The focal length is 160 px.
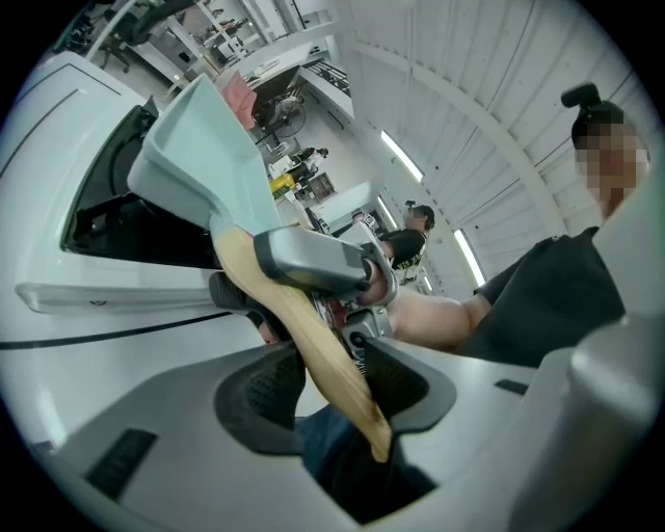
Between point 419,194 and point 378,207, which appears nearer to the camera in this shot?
point 419,194

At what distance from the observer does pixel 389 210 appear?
4593mm

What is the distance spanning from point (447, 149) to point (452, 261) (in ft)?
7.82

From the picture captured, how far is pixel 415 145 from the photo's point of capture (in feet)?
7.47

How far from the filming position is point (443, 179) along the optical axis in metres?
2.14

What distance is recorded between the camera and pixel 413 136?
7.080 ft

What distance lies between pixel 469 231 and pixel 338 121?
4.79 meters

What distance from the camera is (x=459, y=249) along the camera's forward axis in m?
2.61

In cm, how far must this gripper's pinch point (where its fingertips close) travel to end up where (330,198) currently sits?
453.4

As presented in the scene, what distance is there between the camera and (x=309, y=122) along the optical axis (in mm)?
3916

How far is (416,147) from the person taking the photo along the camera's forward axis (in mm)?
2267

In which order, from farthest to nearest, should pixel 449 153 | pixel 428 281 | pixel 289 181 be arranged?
1. pixel 428 281
2. pixel 449 153
3. pixel 289 181

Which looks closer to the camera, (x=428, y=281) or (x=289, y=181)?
(x=289, y=181)

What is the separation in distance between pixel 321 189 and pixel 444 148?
3216 millimetres

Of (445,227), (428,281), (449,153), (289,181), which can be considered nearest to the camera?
(289,181)

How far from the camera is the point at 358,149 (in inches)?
154.68

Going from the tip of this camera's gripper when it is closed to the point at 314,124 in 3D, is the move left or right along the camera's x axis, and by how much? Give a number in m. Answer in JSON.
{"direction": "left", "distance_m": 0.599}

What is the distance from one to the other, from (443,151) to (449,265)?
257.3 centimetres

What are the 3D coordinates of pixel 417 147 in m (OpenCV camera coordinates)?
(1.525, -2.159, 2.248)

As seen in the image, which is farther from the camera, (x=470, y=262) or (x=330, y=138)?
(x=330, y=138)

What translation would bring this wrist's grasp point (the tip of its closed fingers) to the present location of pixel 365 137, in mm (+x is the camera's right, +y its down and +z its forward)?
(892, -3655, 3535)

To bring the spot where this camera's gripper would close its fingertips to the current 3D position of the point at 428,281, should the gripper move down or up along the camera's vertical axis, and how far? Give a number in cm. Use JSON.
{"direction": "down", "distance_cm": 43.0}

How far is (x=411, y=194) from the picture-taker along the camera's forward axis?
3.36m

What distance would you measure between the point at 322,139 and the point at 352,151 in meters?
1.00

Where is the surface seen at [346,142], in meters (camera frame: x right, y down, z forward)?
(0.394, -3.633, 3.934)

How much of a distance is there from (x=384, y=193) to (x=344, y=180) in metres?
1.43

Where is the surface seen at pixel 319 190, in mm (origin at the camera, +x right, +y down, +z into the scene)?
(-390, -2143, 4214)
